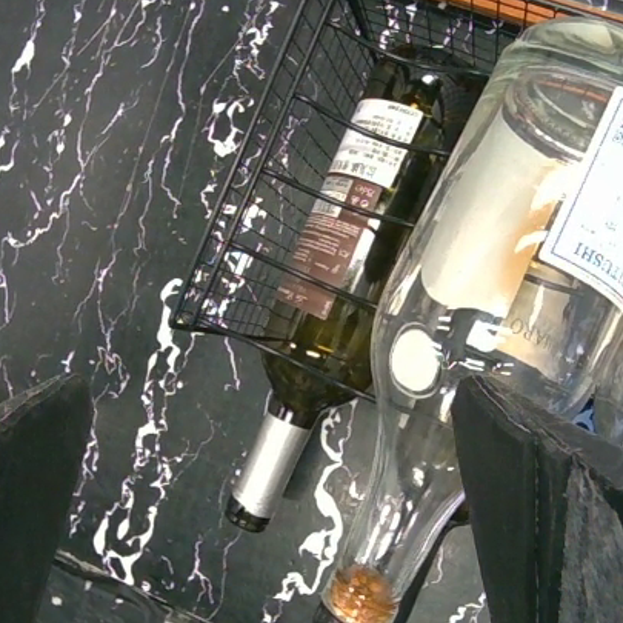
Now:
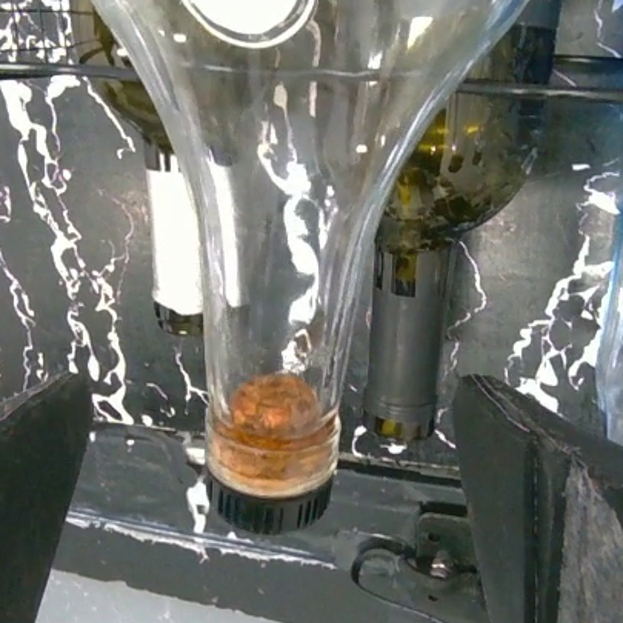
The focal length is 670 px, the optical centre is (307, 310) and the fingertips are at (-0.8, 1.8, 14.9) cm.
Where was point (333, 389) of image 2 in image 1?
[401, 586]
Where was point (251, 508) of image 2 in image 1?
out of view
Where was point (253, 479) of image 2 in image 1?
[350, 618]
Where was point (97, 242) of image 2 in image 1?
[178, 437]
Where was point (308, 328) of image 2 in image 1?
[404, 548]
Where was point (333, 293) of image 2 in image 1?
[421, 535]
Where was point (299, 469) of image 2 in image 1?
[375, 622]
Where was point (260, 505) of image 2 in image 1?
out of view
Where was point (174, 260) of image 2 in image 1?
[258, 474]
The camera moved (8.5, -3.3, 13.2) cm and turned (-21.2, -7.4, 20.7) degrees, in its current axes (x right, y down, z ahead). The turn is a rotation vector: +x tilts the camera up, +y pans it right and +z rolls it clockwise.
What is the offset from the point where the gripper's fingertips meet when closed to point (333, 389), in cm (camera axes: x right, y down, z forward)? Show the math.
Same point in image 1: (401, 586)
Lens distortion: small
Without the rotation = (401, 586) rotated by (21.2, 7.4, -20.7) degrees = (527, 270)
Disparity in x = 527 − 333 = 194 px
Pixels from centre = 527 − 307 = 220 px
Depth = (focal length × move right − pixels from centre × move ahead) ÷ disparity = (670 × 8.5 − 220 × 13.2) ÷ 194 = (5695 − 2904) ÷ 194 = 2791 ÷ 194 = 14.4 cm
Right of the camera = (x − centre x) × depth ÷ focal length = (333 − 307) × 14.4 ÷ 670 = 0.6 cm
Down from the camera = (y − centre y) × depth ÷ focal length = (389 − 310) × 14.4 ÷ 670 = 1.7 cm
Offset = (right, down, depth) − fingertips = (0.6, 1.7, 14.4) − (-0.8, 1.8, 14.9) = (1.4, -0.1, -0.5) cm
Between the fingers? yes
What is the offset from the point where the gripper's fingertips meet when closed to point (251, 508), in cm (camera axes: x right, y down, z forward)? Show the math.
Same point in image 1: out of view, so can't triangulate
Depth ≈ 13.8 cm
Right of the camera = (x − centre x) × depth ÷ focal length = (251 − 307) × 13.8 ÷ 670 = -1.2 cm
Down from the camera = (y − centre y) × depth ÷ focal length = (508 − 310) × 13.8 ÷ 670 = 4.1 cm
Offset = (right, down, depth) − fingertips = (-1.2, 4.1, 13.8) − (-0.8, 1.8, 14.9) = (-0.4, 2.3, -1.1) cm
Between the fingers? maybe
